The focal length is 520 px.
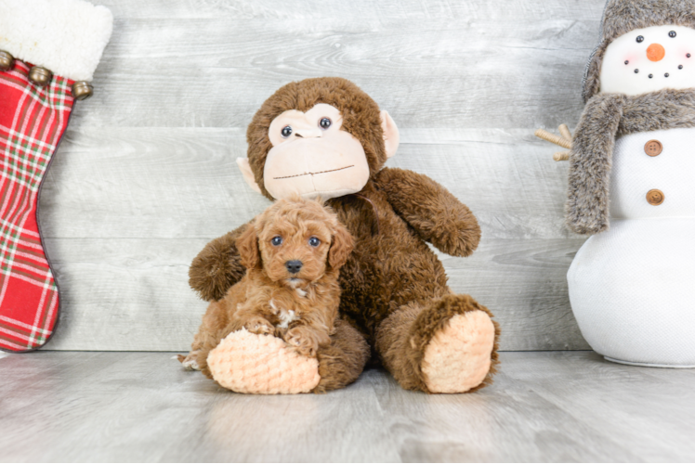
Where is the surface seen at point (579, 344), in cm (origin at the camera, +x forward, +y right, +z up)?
(119, 53, -26)

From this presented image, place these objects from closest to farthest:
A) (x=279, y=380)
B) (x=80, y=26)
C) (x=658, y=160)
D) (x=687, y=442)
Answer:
(x=687, y=442)
(x=279, y=380)
(x=658, y=160)
(x=80, y=26)

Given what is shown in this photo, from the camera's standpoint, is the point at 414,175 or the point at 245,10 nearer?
the point at 414,175

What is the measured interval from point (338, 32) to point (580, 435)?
0.96 meters

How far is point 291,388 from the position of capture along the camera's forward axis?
0.77 meters

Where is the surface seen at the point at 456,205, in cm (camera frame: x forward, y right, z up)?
(94, 20, 5)

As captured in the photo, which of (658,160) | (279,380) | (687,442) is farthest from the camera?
(658,160)

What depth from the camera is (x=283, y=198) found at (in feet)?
2.82

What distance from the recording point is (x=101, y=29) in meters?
1.11

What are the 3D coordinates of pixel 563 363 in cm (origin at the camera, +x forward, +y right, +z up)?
(103, 43, -26)

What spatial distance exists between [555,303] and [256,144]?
0.76 m

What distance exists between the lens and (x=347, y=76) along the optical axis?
120 cm

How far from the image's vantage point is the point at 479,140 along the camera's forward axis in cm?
120

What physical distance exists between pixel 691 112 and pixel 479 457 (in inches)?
29.1

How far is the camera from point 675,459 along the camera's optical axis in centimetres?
54

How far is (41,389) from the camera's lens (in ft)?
2.75

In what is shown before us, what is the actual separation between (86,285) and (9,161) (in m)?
0.31

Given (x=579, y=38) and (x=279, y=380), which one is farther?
(x=579, y=38)

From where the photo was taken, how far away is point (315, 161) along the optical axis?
34.2 inches

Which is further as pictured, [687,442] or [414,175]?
[414,175]

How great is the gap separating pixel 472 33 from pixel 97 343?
3.64 feet

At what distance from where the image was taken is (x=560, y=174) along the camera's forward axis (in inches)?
47.2

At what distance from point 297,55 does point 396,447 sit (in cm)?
91
